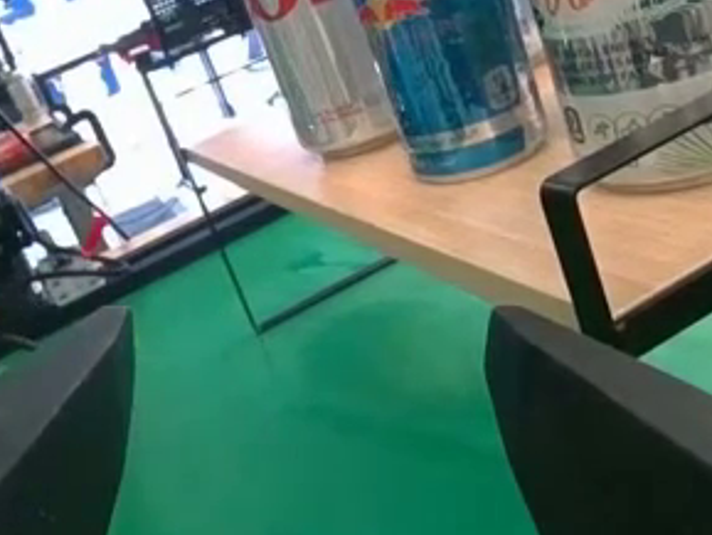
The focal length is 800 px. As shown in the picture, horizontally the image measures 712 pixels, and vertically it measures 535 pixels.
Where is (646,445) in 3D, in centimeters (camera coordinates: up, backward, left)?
(-1.6, -7.7, -2.6)

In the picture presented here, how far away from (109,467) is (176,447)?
41.8 centimetres

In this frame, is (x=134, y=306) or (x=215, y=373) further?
(x=134, y=306)

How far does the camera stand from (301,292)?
65.2 centimetres

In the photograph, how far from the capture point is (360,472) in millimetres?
417

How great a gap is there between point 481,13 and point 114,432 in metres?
0.217

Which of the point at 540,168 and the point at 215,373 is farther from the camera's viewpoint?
the point at 215,373

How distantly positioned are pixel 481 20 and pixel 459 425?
0.740 feet

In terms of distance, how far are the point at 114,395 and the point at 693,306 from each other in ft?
0.473

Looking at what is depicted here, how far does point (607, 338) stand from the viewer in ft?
0.596

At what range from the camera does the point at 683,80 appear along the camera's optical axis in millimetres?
218

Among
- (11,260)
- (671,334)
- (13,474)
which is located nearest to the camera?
(13,474)

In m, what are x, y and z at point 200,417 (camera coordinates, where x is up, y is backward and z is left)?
(-0.097, -0.517, 0.102)

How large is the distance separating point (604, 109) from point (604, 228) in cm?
3.4

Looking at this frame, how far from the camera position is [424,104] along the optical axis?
0.927ft

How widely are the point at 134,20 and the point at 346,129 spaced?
2.970 m

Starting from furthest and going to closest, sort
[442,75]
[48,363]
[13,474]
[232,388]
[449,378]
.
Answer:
[232,388] → [449,378] → [442,75] → [48,363] → [13,474]

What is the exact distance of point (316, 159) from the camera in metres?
0.387

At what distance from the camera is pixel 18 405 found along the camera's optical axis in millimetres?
73

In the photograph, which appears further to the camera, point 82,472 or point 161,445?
point 161,445

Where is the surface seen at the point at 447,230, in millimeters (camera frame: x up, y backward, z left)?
(12, -253, -27)

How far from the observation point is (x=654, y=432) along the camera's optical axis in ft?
0.249

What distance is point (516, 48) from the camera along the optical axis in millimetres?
284
